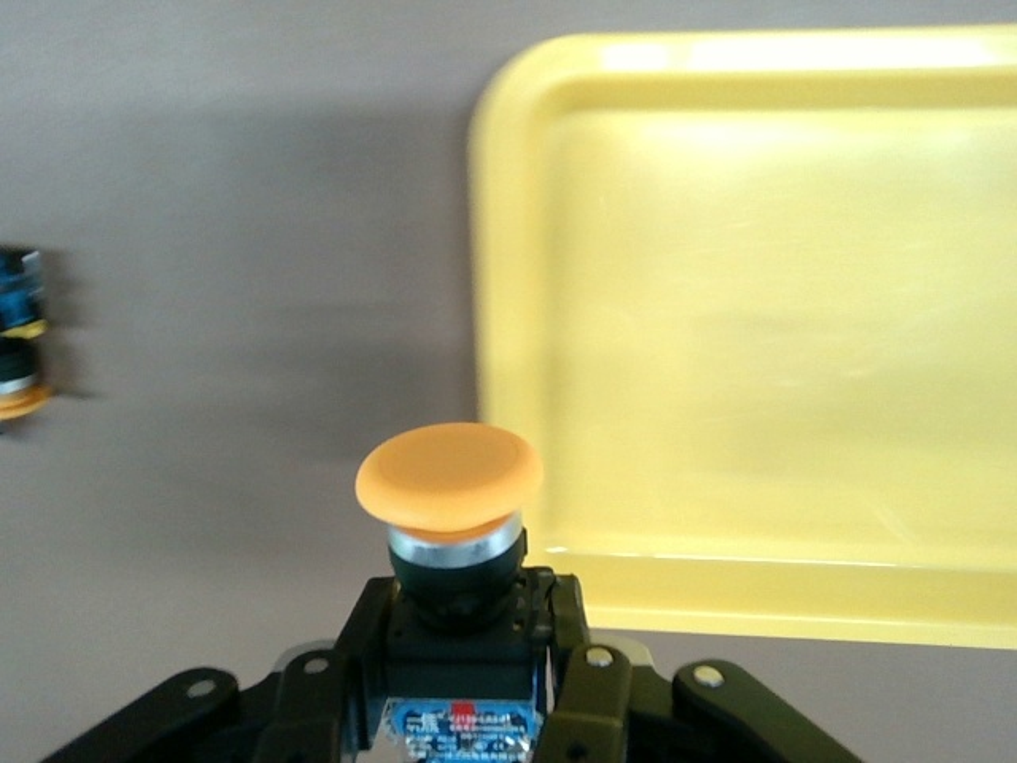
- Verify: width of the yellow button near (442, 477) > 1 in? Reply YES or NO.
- YES
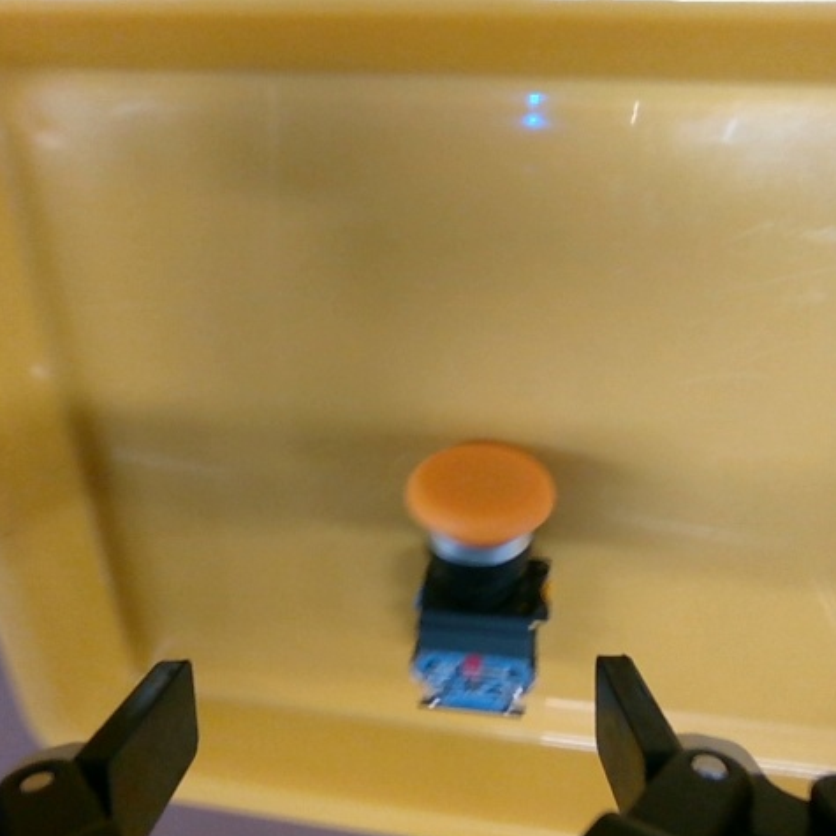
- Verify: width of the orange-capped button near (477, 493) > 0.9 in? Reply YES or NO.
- YES
